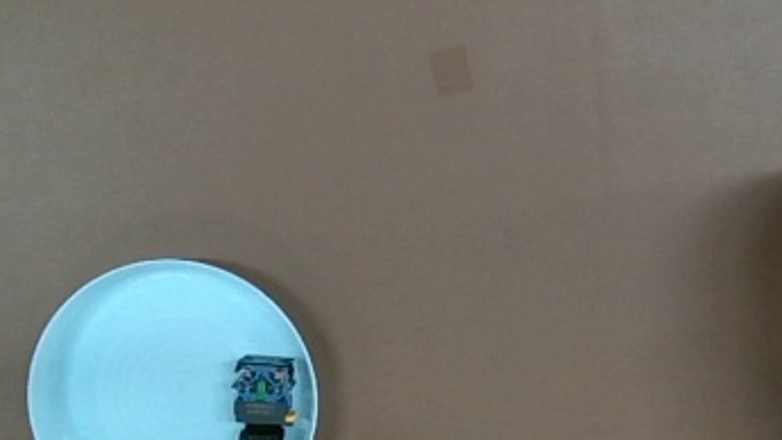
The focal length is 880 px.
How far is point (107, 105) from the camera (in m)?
0.564
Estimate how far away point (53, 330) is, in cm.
56.0
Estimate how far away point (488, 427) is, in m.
0.598
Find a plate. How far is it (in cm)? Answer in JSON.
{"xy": [132, 425], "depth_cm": 58.4}
